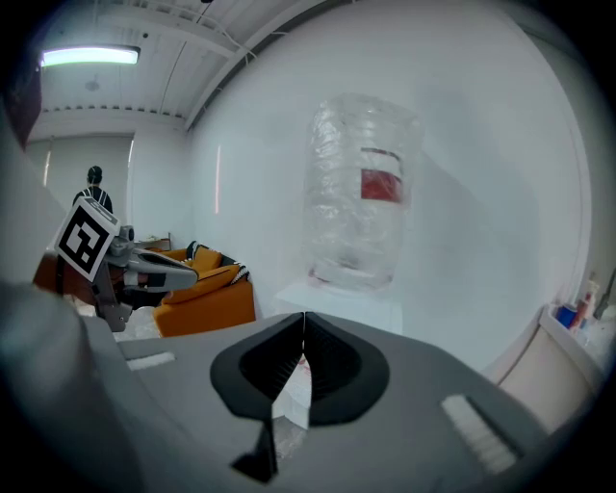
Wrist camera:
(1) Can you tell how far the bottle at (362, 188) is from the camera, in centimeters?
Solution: 25.2 cm
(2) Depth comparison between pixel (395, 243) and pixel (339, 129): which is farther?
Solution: pixel (395, 243)
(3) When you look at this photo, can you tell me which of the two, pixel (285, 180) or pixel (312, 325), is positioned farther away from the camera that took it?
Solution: pixel (285, 180)
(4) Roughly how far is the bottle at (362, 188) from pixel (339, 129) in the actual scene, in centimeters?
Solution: 13.4 cm
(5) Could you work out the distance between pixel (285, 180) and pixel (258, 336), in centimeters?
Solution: 69.1 cm
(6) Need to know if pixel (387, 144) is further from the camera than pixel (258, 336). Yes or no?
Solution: yes
